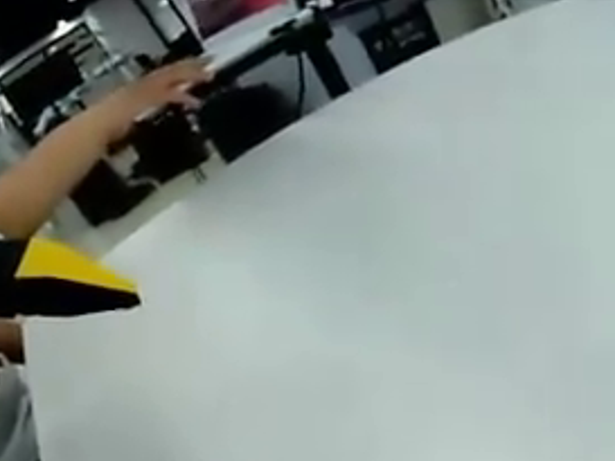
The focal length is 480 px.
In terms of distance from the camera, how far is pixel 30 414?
1.912 feet

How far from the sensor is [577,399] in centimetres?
13.8

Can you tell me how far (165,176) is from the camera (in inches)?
143.28

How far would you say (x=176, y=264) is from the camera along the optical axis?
1.171ft

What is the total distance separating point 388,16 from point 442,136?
1846 mm

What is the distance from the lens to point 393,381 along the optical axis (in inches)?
6.96

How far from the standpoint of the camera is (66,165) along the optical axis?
457mm

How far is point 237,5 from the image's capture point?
64.9 centimetres

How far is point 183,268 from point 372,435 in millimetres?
222

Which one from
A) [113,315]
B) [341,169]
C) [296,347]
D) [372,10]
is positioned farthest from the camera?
[372,10]

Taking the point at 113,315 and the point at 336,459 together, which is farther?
the point at 113,315

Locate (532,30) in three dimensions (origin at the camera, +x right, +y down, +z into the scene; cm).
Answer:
(34.6, -33.2, 63.4)

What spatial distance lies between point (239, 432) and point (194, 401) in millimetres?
38

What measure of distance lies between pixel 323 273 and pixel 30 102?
363.3 cm

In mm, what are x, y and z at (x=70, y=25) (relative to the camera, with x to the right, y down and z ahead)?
(-2331, -2413, 4401)

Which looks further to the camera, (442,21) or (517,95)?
(442,21)

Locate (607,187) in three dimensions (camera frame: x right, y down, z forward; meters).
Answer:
(0.170, -0.038, 0.235)

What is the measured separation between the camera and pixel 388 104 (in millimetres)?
496

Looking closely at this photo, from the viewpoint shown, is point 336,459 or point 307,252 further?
point 307,252

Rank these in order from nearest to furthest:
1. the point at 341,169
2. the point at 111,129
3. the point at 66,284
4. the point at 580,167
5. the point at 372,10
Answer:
the point at 66,284, the point at 580,167, the point at 341,169, the point at 111,129, the point at 372,10

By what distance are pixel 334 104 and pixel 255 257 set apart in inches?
13.04

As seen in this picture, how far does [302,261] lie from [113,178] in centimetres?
368.6

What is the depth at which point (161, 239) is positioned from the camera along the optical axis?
16.49 inches
